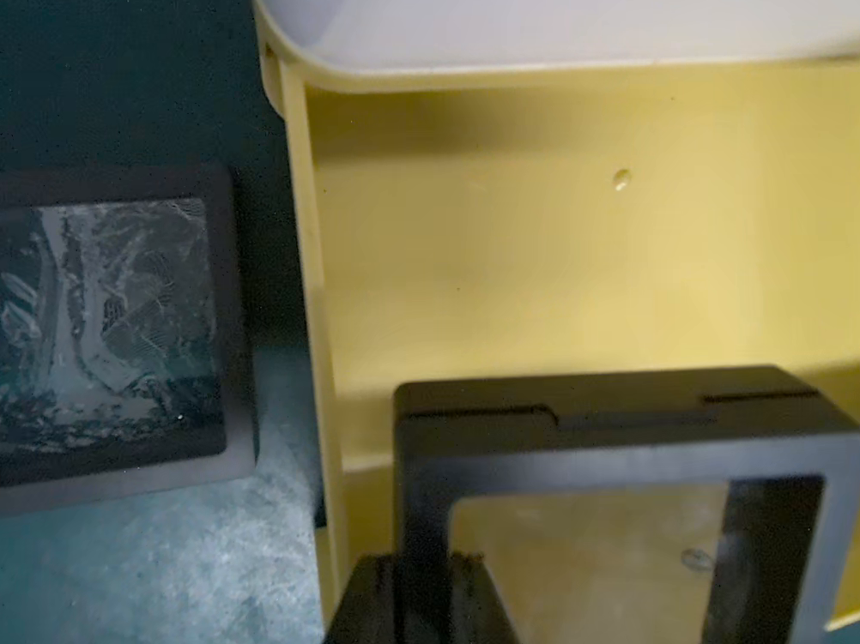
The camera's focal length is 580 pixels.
depth to the black brooch box at x=634, y=444	7.9 cm
depth to the yellow drawer at x=591, y=232	16.8 cm
left/right shift for the yellow drawer at x=591, y=232	4.8 cm right
the black brooch box at x=634, y=444 sideways distance from gripper	2.8 cm right
